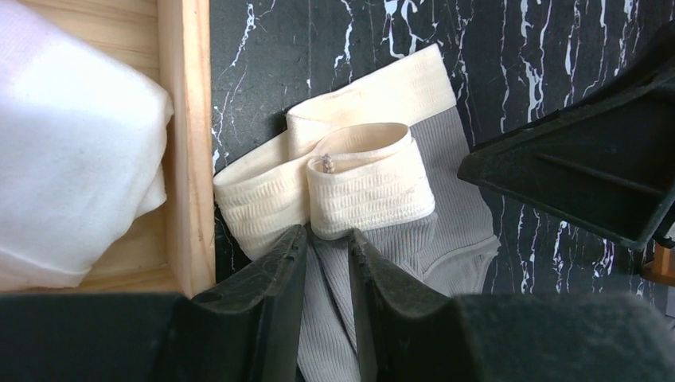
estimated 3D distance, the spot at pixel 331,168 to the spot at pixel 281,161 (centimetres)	3
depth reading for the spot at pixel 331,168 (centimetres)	14
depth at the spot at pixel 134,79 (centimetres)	9
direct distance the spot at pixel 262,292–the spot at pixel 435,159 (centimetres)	15
